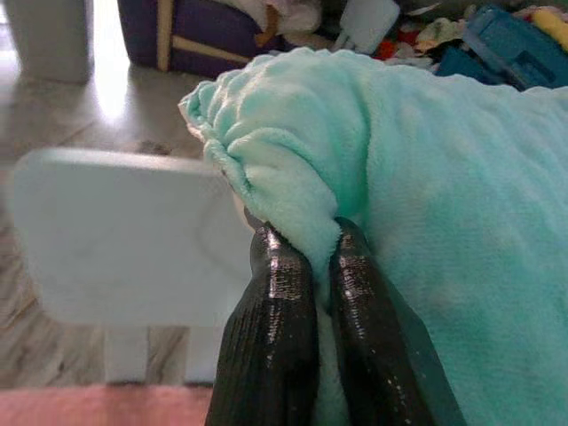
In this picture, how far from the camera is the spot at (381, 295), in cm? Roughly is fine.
approximately 7cm
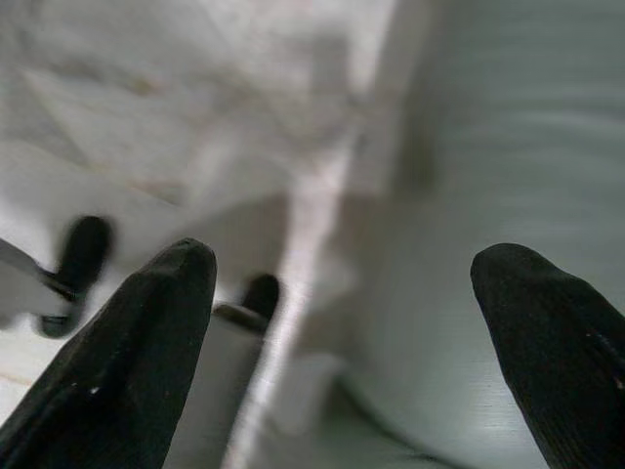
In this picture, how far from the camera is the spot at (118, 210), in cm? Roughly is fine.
approximately 64cm
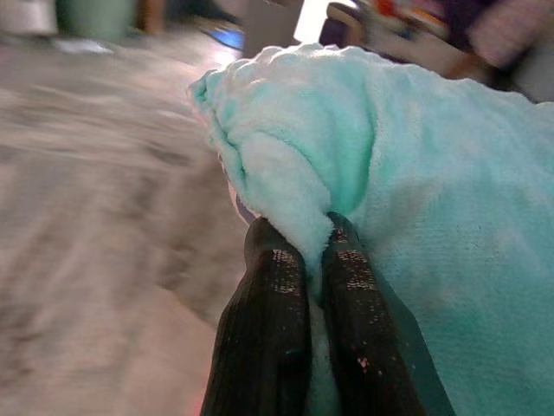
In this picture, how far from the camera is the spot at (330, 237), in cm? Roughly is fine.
approximately 8cm
